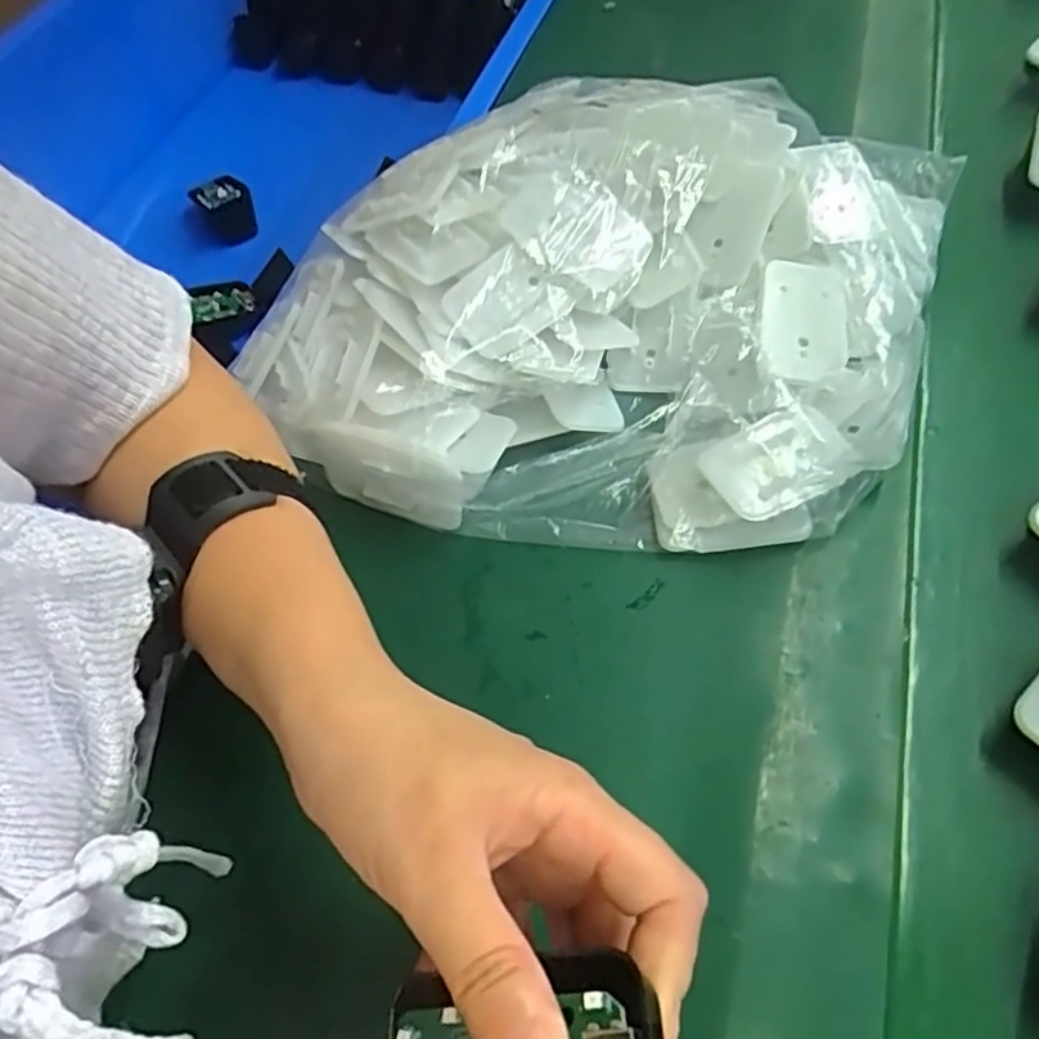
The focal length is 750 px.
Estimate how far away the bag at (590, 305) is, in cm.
37.2
